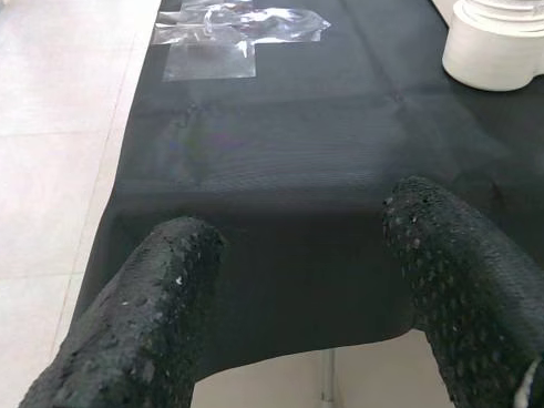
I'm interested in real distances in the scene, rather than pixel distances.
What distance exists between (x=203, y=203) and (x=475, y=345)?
0.164 meters

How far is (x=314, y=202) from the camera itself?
22.1 centimetres

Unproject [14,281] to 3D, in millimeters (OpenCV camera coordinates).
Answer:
(-561, 168, 995)

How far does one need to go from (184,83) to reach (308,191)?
11.6 centimetres

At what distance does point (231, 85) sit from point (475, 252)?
230 millimetres

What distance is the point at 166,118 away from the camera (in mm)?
256

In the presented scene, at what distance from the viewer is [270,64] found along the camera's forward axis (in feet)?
0.977

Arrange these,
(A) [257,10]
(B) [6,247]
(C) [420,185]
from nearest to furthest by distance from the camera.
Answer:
(C) [420,185] → (A) [257,10] → (B) [6,247]

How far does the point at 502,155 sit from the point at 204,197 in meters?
0.156

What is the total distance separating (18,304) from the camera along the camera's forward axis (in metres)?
0.957

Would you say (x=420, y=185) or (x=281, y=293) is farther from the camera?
(x=281, y=293)

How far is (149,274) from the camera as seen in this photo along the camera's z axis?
0.072m

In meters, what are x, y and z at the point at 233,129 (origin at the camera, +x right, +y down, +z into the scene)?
(-0.021, -0.041, 0.249)

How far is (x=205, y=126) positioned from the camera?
9.85 inches

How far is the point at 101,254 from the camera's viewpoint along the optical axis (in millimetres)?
221

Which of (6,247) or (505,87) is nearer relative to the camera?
(505,87)

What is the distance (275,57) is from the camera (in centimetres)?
30.5

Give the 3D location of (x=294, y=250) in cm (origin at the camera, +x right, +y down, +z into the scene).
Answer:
(1.1, 2.3, 23.0)

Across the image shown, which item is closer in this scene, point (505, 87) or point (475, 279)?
point (475, 279)

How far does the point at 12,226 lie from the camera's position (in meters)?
1.102

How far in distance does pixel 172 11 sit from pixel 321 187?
22.5 cm

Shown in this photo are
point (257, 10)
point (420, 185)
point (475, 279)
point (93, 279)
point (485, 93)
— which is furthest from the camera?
point (257, 10)

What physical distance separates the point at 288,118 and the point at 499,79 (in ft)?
0.418
